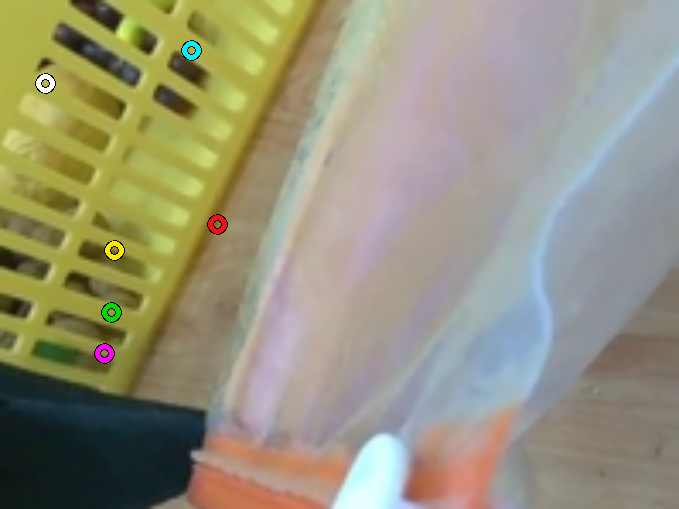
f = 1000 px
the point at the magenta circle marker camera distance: 17.6 inches
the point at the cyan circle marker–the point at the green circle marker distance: 4.6 inches
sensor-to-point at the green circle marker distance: 17.4 inches
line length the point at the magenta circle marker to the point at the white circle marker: 4.7 inches
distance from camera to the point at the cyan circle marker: 16.9 inches
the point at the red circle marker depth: 18.5 inches
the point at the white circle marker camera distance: 16.3 inches
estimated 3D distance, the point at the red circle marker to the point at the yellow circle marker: 2.1 inches
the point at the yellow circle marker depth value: 17.1 inches
